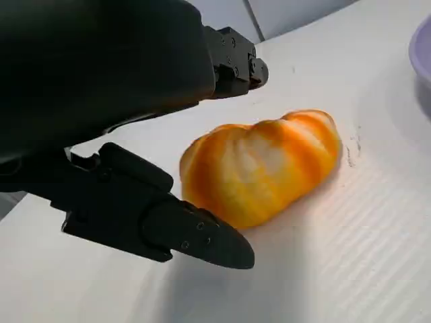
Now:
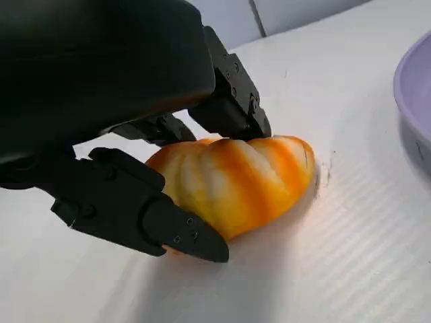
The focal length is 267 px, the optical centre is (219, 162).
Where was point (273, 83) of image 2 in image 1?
[283, 78]
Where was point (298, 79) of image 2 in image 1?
[308, 71]
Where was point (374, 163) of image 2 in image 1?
[400, 130]
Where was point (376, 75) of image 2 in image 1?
[383, 58]
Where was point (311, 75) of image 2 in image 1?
[319, 66]
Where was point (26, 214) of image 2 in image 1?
[53, 227]
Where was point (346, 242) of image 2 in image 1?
[390, 197]
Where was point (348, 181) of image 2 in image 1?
[379, 148]
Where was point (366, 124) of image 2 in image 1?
[384, 99]
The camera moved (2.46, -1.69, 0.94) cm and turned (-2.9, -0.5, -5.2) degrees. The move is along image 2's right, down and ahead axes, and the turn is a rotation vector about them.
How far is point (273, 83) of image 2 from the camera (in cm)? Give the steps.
In image 1: (283, 78)
Lens distortion: small
Without the rotation = (283, 78) rotated by (2.9, 0.5, 5.2) degrees = (295, 69)
Disparity in x = 295 - 273 = 22 px
Pixels from centre = 295 - 219 = 76 px
Depth = (focal length * move right - pixels from centre * move ahead) / disparity = (267 * 2.46 - 76 * 0.94) / 22 = (656.82 - 71.44) / 22 = 585.38 / 22 = 26.6 cm
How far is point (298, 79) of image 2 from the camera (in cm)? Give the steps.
In image 1: (308, 71)
Lens distortion: small
Without the rotation = (308, 71) rotated by (2.9, 0.5, 5.2) degrees = (321, 64)
Disparity in x = 321 - 298 = 23 px
Pixels from centre = 321 - 219 = 102 px
Depth = (focal length * move right - pixels from centre * move ahead) / disparity = (267 * 2.46 - 102 * 0.94) / 23 = (656.82 - 95.88) / 23 = 560.94 / 23 = 24.4 cm
